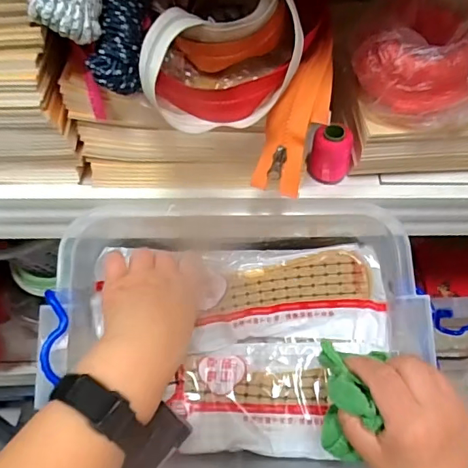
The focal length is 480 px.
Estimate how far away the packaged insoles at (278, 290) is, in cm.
47.5
